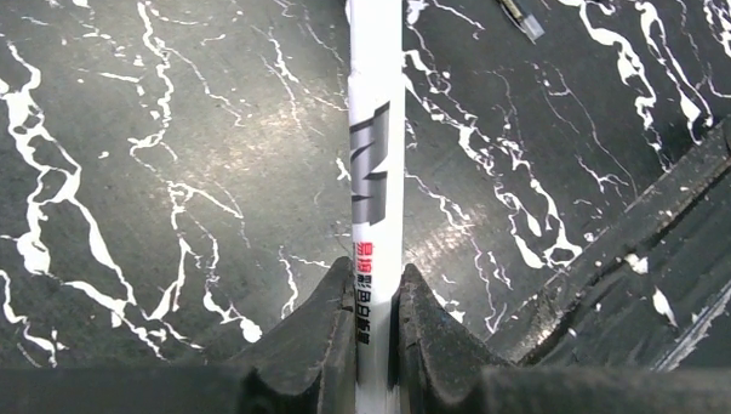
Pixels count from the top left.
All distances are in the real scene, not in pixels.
> How far is the point at (312, 357) away from the point at (336, 284)?
approximately 0.040 meters
> Work out how far the point at (93, 187) is from the camera's viewpoint.
approximately 0.267 meters
> Is the point at (275, 361) more in the foreground than the point at (7, 350)? Return a boolean.
true
